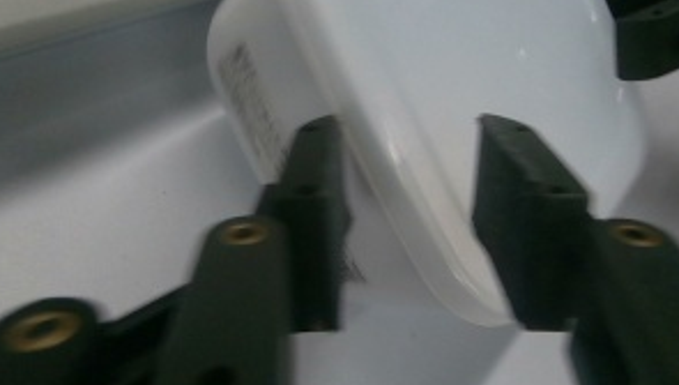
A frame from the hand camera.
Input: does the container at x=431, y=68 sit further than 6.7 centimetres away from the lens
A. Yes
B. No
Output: A
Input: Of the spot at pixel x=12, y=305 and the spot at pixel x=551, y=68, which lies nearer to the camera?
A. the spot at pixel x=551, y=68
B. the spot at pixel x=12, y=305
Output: B
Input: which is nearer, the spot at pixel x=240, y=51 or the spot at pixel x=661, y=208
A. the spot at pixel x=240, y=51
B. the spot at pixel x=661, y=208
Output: A
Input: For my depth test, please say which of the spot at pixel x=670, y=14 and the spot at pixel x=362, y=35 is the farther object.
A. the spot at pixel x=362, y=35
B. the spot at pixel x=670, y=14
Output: B
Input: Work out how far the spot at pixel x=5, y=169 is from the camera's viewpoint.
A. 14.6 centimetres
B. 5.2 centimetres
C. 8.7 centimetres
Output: A
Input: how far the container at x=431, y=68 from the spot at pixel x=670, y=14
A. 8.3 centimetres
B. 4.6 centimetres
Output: A
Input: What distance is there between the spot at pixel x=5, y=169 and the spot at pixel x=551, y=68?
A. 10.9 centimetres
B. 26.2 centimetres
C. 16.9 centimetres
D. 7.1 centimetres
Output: C
